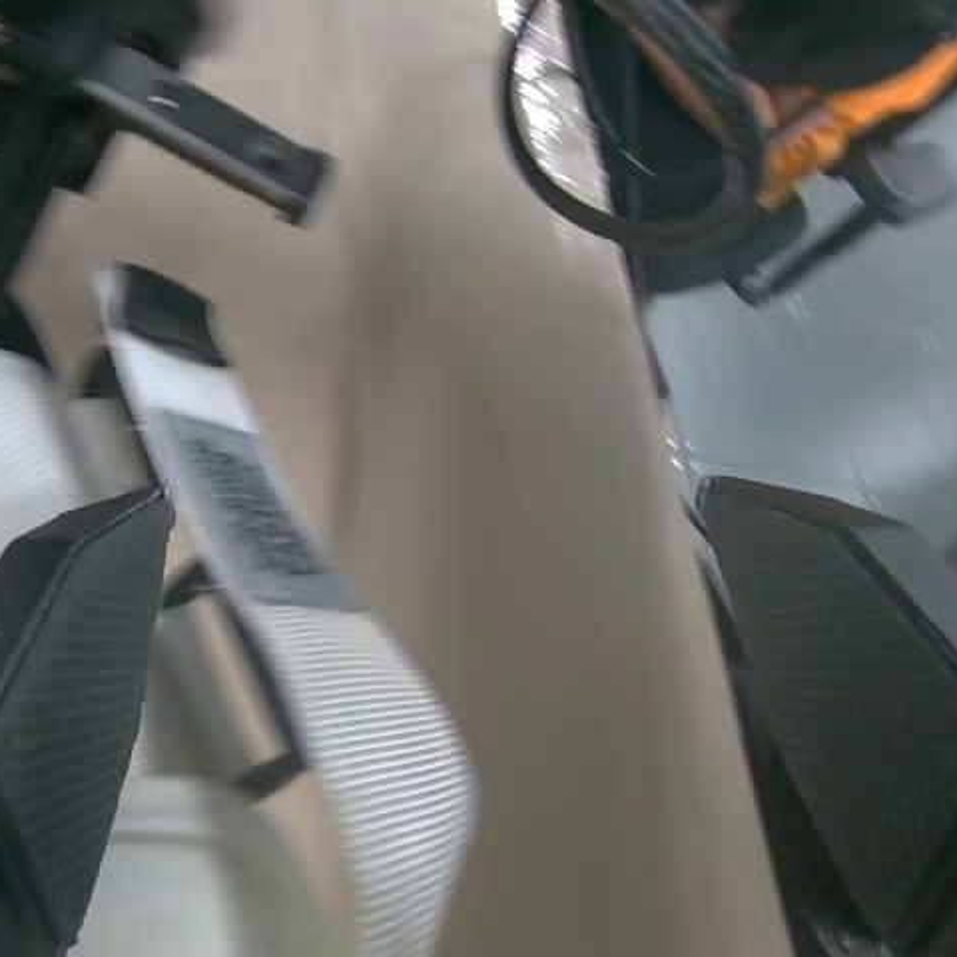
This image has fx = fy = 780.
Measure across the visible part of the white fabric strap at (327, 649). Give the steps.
True size ≈ 9.4 cm
Opposite edges: (206, 365), (442, 917)
Size in the image = √((442 - 206)² + (917 - 365)²) = 600 px
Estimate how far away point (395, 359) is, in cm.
22.8
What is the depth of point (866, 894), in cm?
7.2
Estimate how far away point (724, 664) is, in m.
0.22
